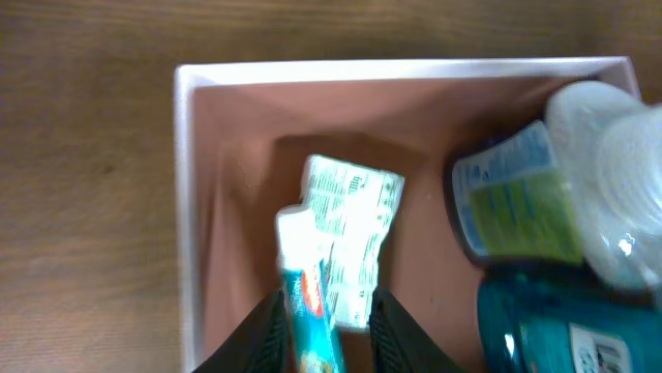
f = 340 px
Q: By how much should the gripper move forward to bring its tips level with the teal Listerine bottle @ (554, 330)?
A: 1.6 inches forward.
Q: which direction should the robot hand go, and how much, to face the teal Listerine bottle @ (554, 330) straight on
A: Go 4.1 inches right and 2.2 inches down.
Q: gripper axis vs the toothpaste @ (318, 352): inside 0.8 inches?
A: Nope
Q: Please find the distance between the container @ (383, 114) and the gripper's fingertips.
A: Distance is 4.7 inches.
Q: What's the depth of the toothpaste @ (318, 352) in this frame?
A: Approximately 5.0 inches.
